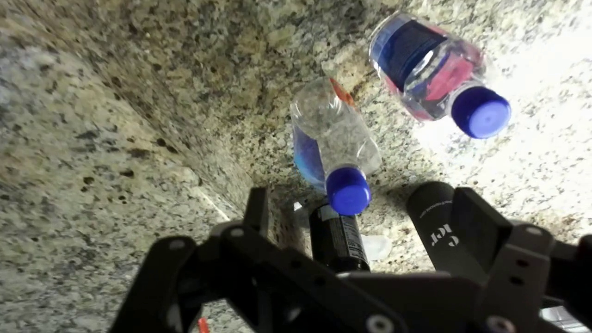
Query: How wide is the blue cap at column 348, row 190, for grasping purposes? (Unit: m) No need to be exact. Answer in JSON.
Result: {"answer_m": 0.03}
